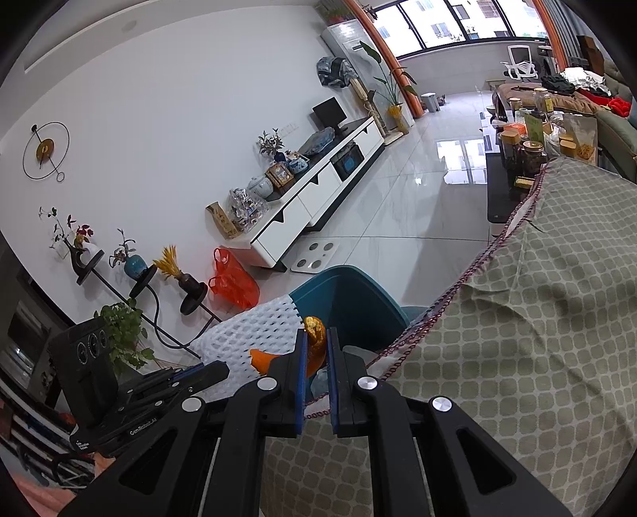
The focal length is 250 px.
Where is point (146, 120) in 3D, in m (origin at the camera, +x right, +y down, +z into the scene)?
(-1.103, -1.008, 1.076)

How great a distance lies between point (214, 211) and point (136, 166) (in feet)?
2.079

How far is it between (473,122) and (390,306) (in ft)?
9.034

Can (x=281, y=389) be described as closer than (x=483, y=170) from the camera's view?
Yes

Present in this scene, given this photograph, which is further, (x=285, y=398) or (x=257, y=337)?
(x=257, y=337)

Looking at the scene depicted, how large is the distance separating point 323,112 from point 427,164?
1.147 metres

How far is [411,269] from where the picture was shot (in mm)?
1090

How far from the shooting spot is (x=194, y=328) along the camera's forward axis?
4.690ft

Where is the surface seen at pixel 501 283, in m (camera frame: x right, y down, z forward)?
(0.120, 0.006, 0.124)

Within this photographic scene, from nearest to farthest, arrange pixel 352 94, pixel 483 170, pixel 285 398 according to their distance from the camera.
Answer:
pixel 285 398 < pixel 483 170 < pixel 352 94

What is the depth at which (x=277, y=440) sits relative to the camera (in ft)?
0.456

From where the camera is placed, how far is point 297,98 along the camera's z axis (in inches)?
74.05

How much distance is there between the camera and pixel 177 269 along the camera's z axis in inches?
49.62

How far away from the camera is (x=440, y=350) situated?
0.403ft

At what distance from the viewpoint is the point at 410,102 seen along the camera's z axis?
2436 millimetres

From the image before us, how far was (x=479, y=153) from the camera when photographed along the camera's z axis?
1423 millimetres

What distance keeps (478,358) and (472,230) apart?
119.5 cm

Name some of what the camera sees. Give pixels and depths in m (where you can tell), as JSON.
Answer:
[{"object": "bin", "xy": [358, 302], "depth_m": 0.331}, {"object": "tablecloth", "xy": [518, 358]}, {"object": "peel", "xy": [317, 338], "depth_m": 0.123}, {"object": "foam net", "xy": [251, 334]}]
